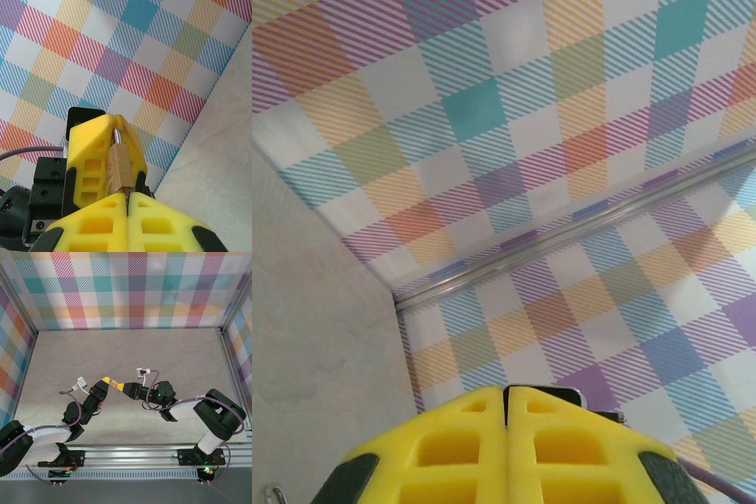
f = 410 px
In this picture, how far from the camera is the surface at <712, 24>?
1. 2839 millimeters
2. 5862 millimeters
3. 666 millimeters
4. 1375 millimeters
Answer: 3
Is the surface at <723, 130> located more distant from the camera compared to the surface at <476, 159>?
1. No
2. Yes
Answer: 2
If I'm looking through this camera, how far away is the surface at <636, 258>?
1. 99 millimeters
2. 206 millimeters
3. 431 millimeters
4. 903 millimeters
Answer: 4
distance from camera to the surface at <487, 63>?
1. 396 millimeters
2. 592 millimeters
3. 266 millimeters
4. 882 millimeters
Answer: 2
